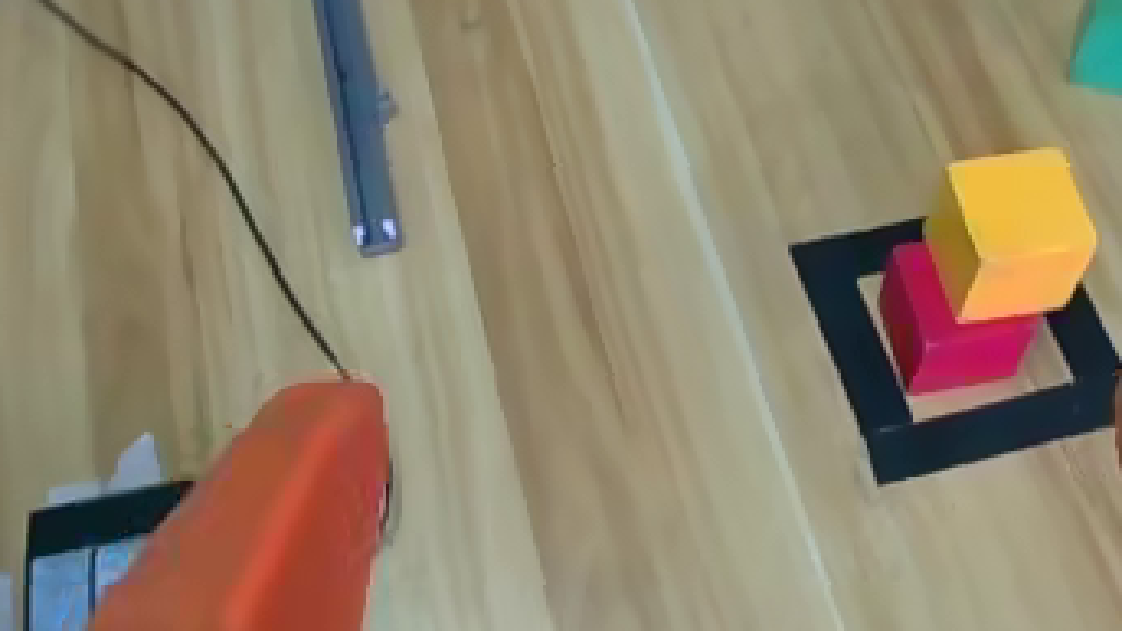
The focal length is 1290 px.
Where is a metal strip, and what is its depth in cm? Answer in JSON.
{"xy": [345, 31], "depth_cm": 51.9}
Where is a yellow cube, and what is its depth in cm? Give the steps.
Pixel: (1012, 233)
Edges: (931, 247), (1090, 223)
Apparent size = √((1090 - 931)² + (247 - 223)²) = 161 px
Actual size ≈ 5.2 cm
Distance = focal length · actual size / apparent size = 1290 · 5.2 / 161 = 41.7 cm
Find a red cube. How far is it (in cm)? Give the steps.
Pixel: (940, 354)
Edges: (881, 295), (1008, 375)
Apparent size = √((1008 - 881)² + (375 - 295)²) = 150 px
Actual size ≈ 5.3 cm
Distance = focal length · actual size / apparent size = 1290 · 5.3 / 150 = 45.6 cm
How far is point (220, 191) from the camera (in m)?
0.498
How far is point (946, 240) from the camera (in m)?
0.420
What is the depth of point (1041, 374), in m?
0.467
